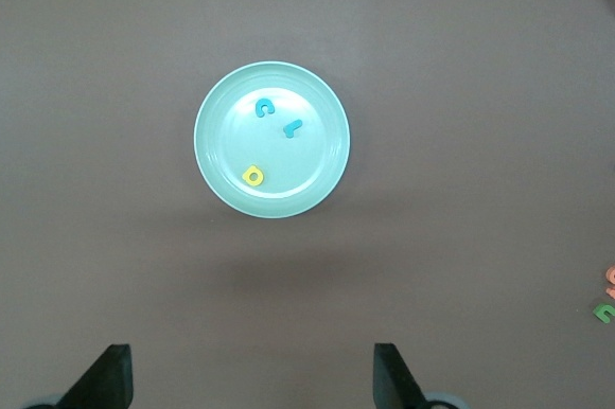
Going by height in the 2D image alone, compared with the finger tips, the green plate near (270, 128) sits higher.
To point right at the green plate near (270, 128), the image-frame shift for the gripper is up.
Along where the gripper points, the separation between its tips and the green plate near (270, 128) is 15.1 inches.
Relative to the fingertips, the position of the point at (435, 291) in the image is higher.
